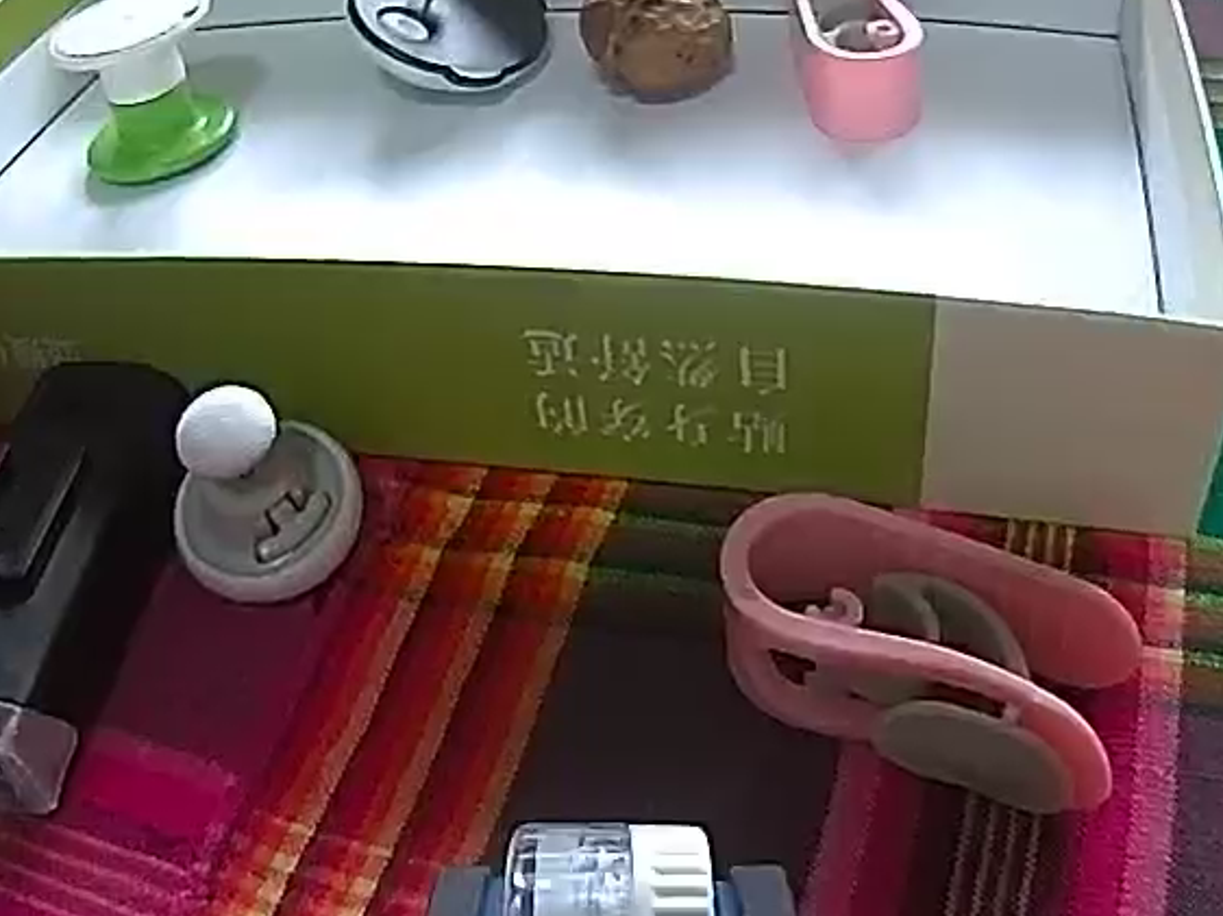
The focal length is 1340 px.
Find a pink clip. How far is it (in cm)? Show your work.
Position in the image: (801, 562)
Endpoints: (886, 754), (963, 536)
Apparent span = sqrt((963 - 886)^2 + (754 - 536)^2) = 231 px
Physical span: about 2.6 cm
Depth = focal length * physical span / apparent span = 1340 * 2.6 / 231 = 15.1 cm
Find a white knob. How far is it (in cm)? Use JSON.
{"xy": [233, 425], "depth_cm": 15.7}
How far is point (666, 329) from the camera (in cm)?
16.0
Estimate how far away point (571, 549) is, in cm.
17.7
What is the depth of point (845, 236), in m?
0.21
